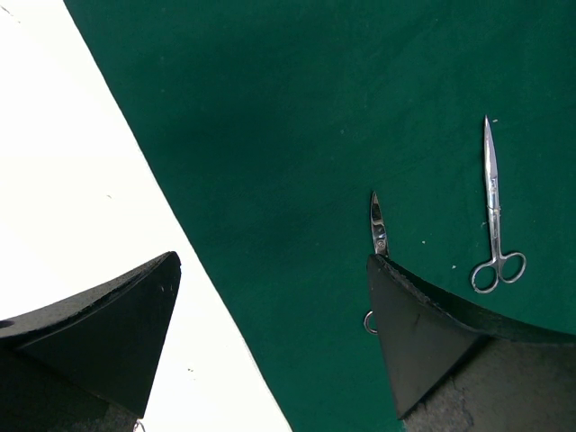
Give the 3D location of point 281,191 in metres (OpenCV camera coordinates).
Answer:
(-0.004, -0.021, 0.258)

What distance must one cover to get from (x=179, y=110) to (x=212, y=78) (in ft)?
0.10

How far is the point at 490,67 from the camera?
0.25 meters

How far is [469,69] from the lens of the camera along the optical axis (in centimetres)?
25.0

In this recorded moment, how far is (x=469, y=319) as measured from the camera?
0.08 m

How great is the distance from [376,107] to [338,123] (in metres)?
0.03

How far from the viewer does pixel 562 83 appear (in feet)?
0.87

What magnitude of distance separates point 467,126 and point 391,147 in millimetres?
62

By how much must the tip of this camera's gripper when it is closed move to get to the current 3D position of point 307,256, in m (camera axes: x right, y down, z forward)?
(0.022, 0.012, 0.131)

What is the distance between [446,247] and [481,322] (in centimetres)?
24.2

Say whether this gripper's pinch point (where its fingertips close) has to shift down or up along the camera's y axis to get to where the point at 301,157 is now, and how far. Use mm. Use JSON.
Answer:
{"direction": "up", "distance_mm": 61}

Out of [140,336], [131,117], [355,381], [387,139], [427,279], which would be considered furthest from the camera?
[355,381]

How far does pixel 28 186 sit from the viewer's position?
228 millimetres

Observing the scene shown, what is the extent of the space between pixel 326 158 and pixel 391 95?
0.06 meters

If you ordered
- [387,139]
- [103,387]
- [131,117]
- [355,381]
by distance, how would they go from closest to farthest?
1. [103,387]
2. [131,117]
3. [387,139]
4. [355,381]

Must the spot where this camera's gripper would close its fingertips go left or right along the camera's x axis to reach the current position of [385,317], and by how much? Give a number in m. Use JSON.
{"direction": "right", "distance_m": 0.039}

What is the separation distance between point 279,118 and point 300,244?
0.10 m

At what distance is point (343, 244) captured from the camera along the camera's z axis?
11.10 inches

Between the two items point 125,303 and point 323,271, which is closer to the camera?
point 125,303

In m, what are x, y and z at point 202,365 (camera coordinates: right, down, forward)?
(-0.071, 0.125, 0.302)

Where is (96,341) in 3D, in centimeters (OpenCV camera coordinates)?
(-4.6, 2.9, 8.5)

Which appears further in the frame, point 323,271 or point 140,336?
point 323,271

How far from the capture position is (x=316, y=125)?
0.24 m

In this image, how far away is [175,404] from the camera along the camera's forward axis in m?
0.31

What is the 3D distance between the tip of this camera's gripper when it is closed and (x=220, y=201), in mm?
115

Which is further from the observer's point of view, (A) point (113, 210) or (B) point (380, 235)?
(B) point (380, 235)

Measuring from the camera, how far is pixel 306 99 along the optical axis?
238 millimetres
